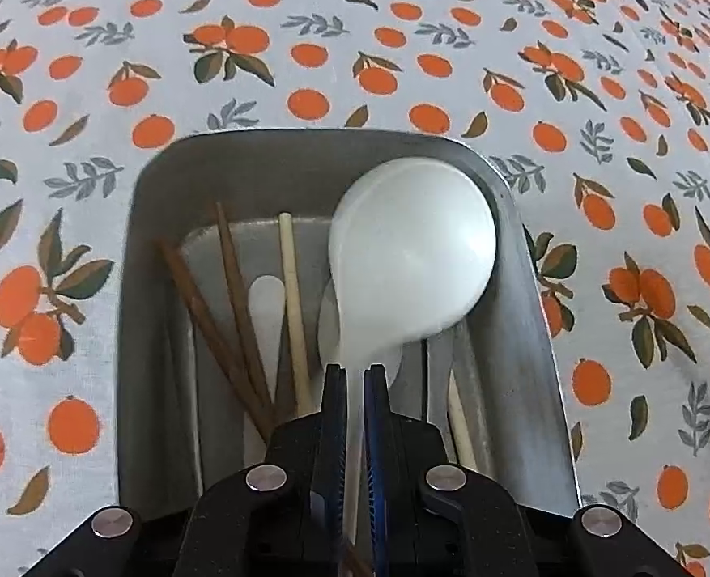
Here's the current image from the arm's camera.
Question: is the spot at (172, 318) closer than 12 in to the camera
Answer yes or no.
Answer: yes

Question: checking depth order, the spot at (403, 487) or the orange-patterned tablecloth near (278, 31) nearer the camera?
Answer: the spot at (403, 487)

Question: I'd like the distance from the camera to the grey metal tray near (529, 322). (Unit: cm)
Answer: 15.3 cm

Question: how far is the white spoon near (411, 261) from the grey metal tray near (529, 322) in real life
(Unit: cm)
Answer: 4.3 cm

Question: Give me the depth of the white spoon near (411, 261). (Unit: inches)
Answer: 6.1 in

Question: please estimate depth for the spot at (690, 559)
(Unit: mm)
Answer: 167 mm

